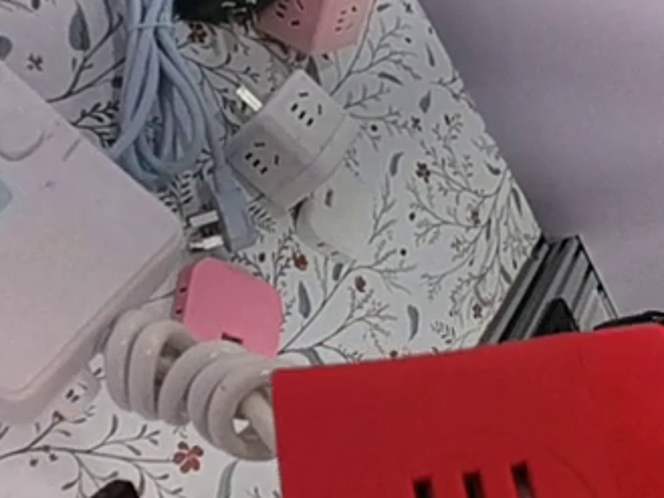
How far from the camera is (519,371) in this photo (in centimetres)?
8.9

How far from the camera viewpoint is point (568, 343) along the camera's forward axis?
0.302 ft

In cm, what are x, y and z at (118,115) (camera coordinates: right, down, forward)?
(-12.3, -7.3, 37.7)

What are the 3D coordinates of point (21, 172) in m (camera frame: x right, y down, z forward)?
(-0.093, -0.021, 0.191)

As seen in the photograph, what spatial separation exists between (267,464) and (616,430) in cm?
33.0

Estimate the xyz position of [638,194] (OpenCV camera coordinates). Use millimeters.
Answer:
(337, -57, 704)

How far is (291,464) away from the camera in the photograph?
0.279 ft

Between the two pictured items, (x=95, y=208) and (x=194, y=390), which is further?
(x=95, y=208)

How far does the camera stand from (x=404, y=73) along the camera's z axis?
602 millimetres

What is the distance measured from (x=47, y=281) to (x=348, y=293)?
1.024 ft

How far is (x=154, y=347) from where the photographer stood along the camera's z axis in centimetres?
17.3

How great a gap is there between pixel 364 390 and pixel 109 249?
4.90 inches

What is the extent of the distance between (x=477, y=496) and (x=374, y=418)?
1.7 centimetres

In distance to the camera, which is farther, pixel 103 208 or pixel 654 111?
pixel 654 111

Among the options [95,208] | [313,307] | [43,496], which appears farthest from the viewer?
[313,307]

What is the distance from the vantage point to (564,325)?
67.1 cm

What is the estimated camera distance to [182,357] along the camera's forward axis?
0.563 feet

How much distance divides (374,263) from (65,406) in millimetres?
258

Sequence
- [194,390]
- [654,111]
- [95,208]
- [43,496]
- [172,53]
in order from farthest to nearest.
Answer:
1. [654,111]
2. [172,53]
3. [43,496]
4. [95,208]
5. [194,390]

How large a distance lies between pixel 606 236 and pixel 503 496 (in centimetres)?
73.3

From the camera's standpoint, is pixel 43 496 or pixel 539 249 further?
pixel 539 249

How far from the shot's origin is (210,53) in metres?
0.443

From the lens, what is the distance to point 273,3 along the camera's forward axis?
1.454ft
